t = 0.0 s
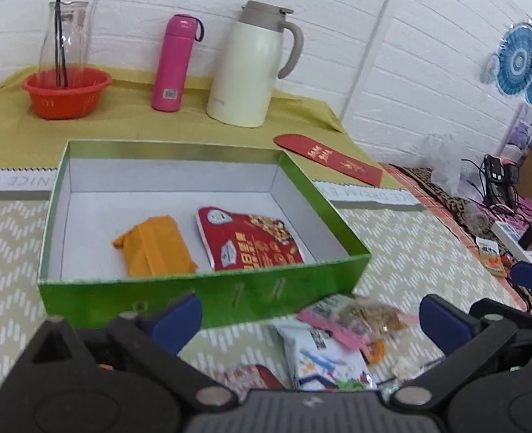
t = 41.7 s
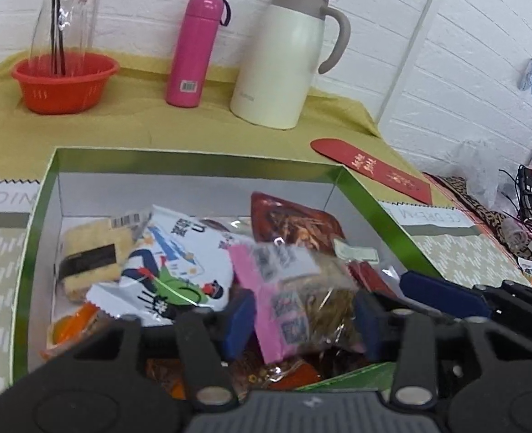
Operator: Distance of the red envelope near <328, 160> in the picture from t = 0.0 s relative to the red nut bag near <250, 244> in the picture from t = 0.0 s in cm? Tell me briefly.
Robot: approx 35.7 cm
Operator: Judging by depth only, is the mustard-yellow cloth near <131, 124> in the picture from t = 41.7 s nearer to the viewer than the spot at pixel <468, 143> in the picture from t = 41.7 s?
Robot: Yes.
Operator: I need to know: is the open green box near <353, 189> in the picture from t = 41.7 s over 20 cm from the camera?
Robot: Yes.
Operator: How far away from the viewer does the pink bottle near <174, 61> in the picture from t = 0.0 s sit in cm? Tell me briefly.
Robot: About 59.8 cm.
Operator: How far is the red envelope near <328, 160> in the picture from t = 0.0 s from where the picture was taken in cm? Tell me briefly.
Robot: Somewhere near 64.2 cm.
